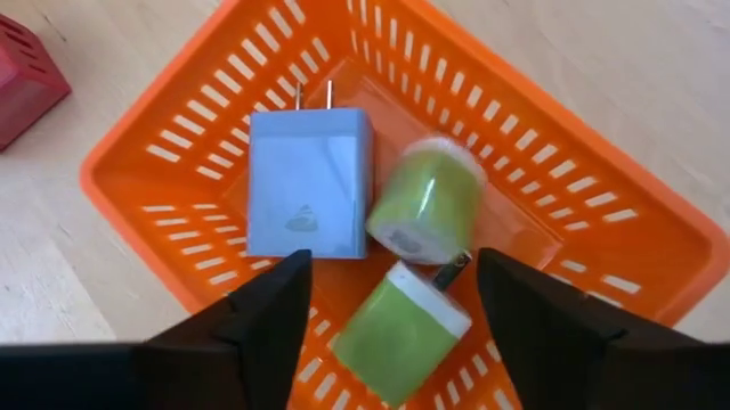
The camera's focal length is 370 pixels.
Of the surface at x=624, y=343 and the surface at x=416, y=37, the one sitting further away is the surface at x=416, y=37.
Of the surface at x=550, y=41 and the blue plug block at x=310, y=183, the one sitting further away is the surface at x=550, y=41.
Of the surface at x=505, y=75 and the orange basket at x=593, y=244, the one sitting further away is the orange basket at x=593, y=244.
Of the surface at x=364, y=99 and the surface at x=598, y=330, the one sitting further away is the surface at x=364, y=99.
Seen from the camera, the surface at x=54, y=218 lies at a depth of 18 centimeters.
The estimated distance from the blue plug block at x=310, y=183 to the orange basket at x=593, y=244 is 10 centimeters.
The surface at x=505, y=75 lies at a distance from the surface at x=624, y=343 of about 7 centimeters.
